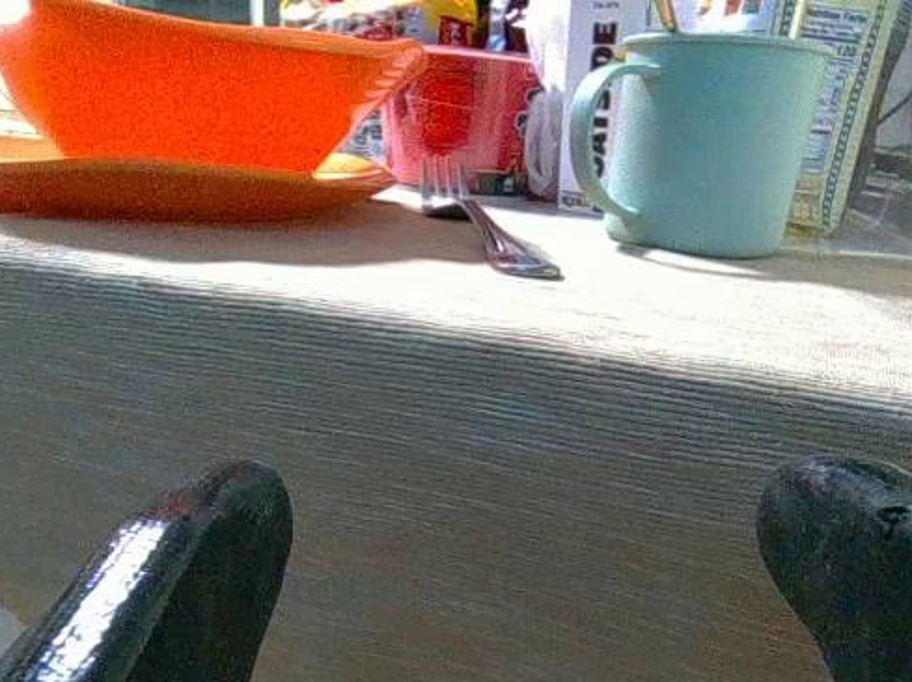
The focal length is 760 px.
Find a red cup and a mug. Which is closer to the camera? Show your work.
Red cup: at (463, 107), depth ~ 46.1 cm
Mug: at (717, 107), depth ~ 28.0 cm
Depths: 28.0 < 46.1
Answer: mug
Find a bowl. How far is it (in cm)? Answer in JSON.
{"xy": [116, 82], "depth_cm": 24.7}
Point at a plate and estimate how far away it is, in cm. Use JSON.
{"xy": [4, 172], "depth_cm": 22.4}
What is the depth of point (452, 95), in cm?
45.9
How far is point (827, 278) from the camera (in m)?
0.269
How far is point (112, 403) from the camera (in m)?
0.192
